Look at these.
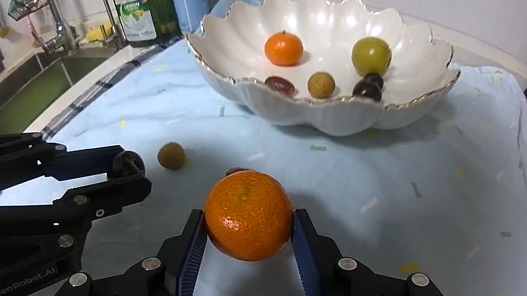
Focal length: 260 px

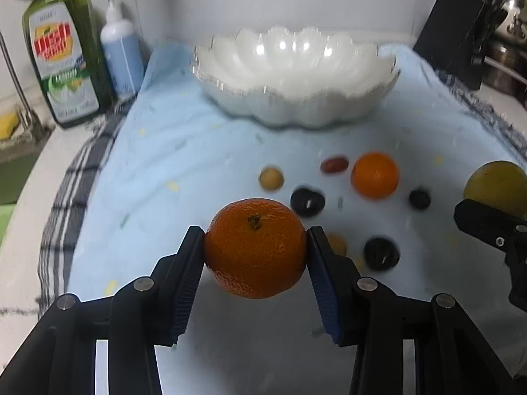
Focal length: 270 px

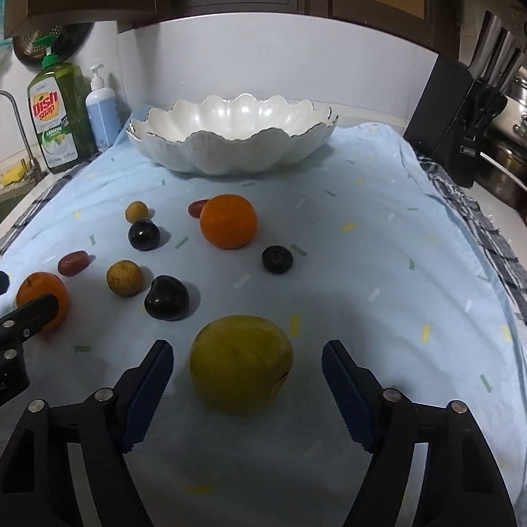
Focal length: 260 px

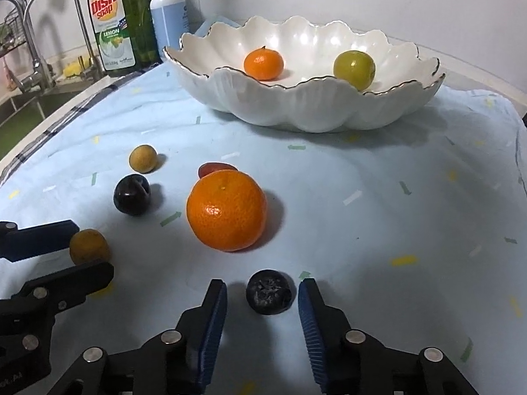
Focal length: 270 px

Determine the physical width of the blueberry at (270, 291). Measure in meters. Roughly 0.022 m.
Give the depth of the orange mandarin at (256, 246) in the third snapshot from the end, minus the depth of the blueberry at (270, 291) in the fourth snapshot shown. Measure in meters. -0.023 m.
